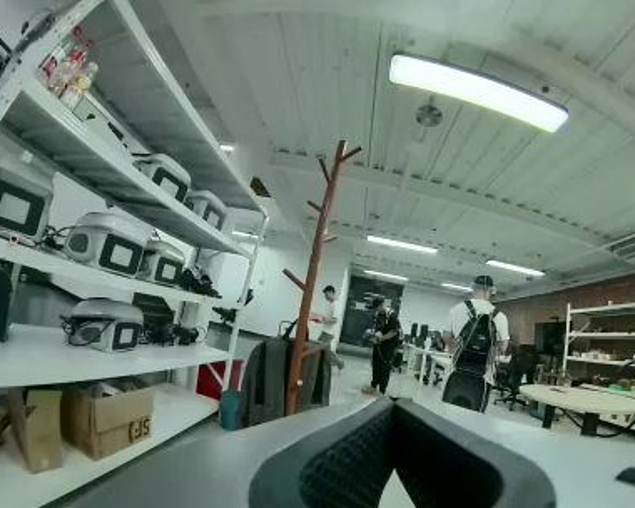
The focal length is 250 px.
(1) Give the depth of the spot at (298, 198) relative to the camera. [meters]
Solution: About 4.215 m from the camera.
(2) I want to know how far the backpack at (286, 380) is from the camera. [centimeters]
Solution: 72.3 cm from the camera.
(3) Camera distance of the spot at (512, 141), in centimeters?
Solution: I'd estimate 169.8 cm.
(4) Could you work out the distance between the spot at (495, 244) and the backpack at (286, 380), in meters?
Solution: About 4.263 m apart.
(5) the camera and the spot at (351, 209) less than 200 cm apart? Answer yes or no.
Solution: no
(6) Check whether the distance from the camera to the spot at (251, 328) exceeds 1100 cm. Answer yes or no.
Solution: no
